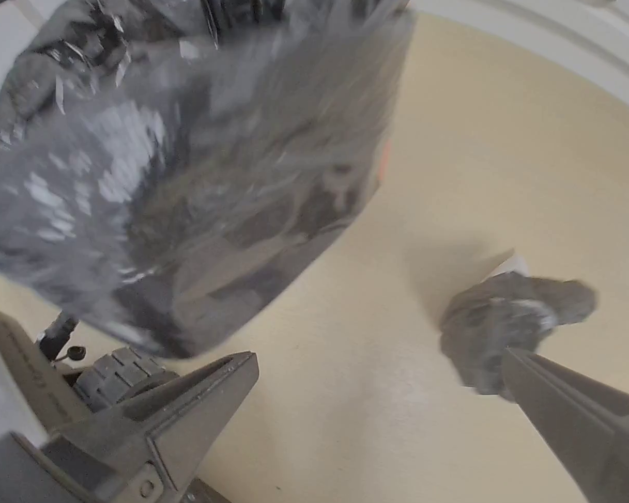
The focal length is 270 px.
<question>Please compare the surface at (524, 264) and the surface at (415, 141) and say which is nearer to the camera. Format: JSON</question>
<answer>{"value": "surface at (524, 264)"}</answer>
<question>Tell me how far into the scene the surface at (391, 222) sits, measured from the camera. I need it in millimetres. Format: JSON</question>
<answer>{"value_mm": 300}</answer>
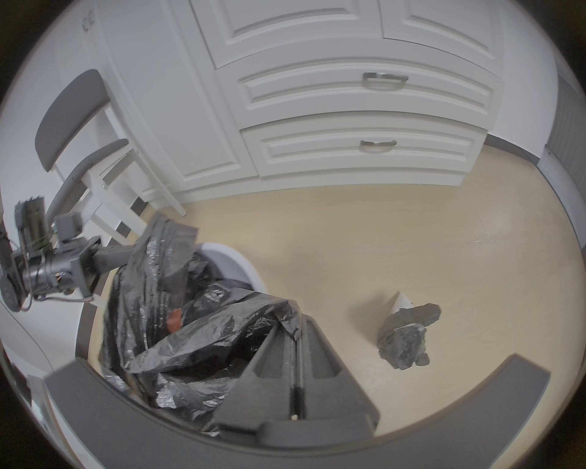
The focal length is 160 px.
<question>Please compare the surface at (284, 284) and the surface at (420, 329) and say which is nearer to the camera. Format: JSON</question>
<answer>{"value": "surface at (420, 329)"}</answer>
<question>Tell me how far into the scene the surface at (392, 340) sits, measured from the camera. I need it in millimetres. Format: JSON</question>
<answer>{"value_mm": 156}</answer>
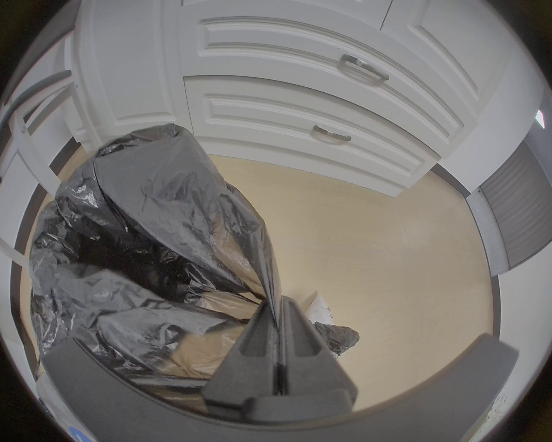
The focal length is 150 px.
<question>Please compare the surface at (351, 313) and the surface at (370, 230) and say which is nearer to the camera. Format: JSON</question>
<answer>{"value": "surface at (351, 313)"}</answer>
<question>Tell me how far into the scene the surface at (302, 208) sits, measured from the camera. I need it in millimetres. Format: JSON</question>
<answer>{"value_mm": 424}</answer>
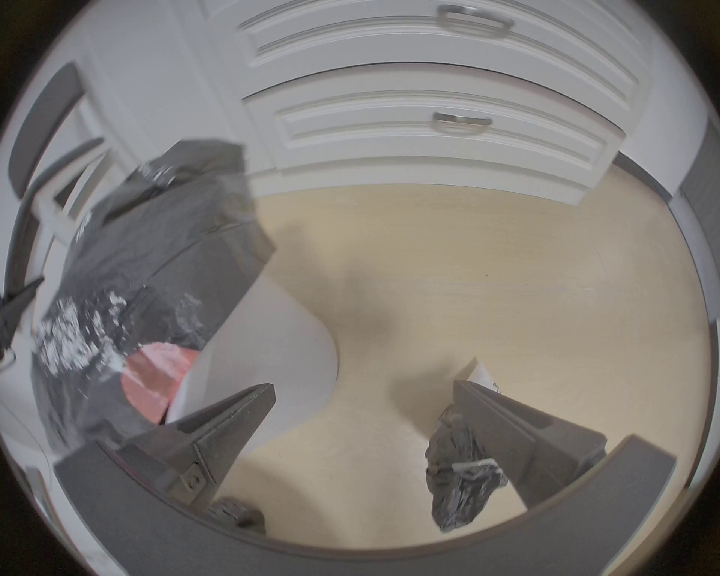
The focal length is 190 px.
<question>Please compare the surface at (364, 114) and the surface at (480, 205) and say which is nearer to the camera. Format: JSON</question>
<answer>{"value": "surface at (364, 114)"}</answer>
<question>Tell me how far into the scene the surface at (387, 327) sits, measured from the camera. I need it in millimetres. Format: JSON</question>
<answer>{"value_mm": 297}</answer>
